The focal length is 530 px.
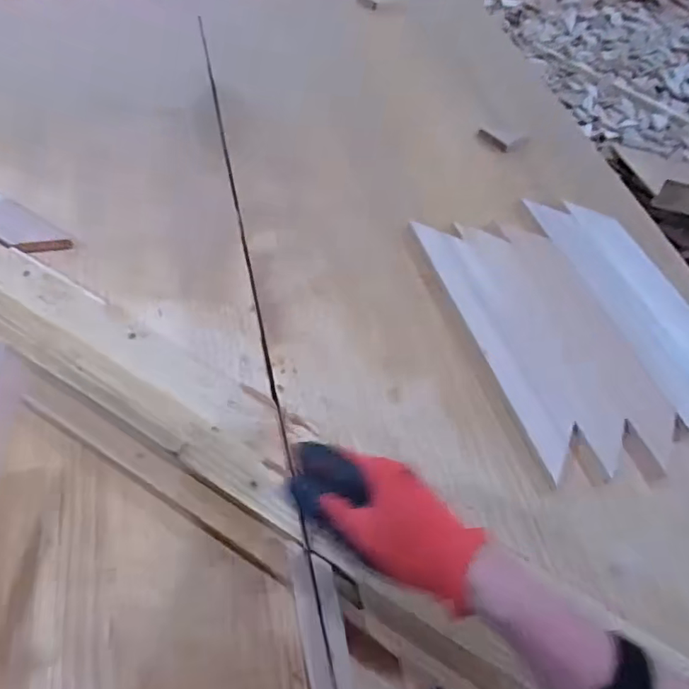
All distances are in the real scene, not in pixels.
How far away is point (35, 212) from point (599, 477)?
0.78m

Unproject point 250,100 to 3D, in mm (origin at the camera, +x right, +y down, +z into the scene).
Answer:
(-163, -421, 918)

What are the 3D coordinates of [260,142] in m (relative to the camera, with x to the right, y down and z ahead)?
(-0.134, -0.323, 0.851)

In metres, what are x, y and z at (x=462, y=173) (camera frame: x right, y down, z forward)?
(0.191, -0.277, 0.865)

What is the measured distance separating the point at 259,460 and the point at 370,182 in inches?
19.28

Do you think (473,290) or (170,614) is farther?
(473,290)

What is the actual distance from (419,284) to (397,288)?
3.0 centimetres

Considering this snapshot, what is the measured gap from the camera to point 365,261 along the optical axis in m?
0.72

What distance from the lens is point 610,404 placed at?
1.946ft

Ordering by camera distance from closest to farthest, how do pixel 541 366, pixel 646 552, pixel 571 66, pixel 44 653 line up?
pixel 44 653
pixel 646 552
pixel 541 366
pixel 571 66

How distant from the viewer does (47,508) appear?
1.680ft

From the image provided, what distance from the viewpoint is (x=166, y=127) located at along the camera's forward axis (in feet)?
2.85

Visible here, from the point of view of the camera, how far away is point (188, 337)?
2.047 ft

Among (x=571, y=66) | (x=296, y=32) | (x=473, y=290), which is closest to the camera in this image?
(x=473, y=290)

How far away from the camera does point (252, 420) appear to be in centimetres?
55.0

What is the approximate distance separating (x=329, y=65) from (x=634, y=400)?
0.79 m

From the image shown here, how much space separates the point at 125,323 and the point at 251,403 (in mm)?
184

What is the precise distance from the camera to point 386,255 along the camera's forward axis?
72.8 cm

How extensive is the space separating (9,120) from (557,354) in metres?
0.91

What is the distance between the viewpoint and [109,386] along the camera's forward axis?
54.1cm

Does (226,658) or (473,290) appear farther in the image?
(473,290)

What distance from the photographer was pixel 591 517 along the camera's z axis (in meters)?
0.53
